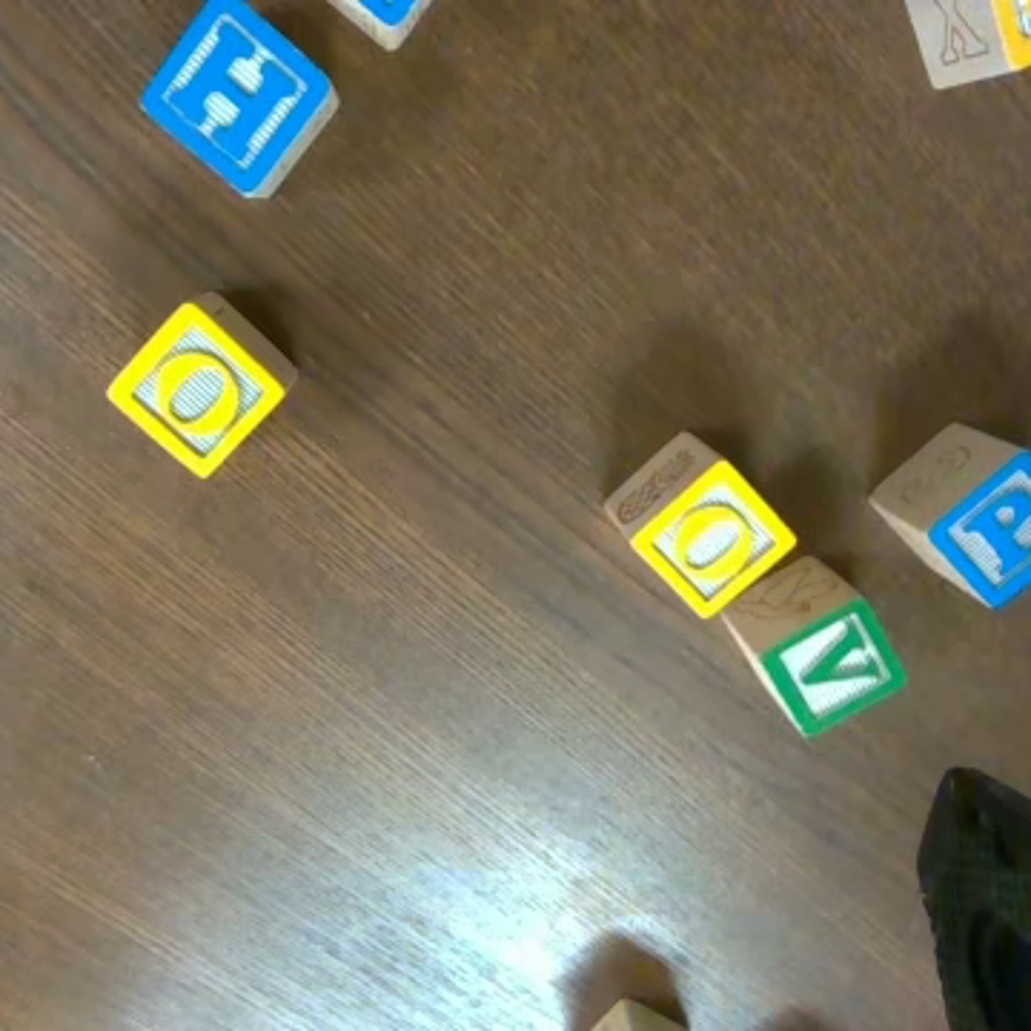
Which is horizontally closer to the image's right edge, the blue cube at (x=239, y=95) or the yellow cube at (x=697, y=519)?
the yellow cube
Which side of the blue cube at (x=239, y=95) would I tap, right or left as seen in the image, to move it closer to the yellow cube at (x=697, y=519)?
left
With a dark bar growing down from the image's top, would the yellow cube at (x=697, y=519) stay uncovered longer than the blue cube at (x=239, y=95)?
yes
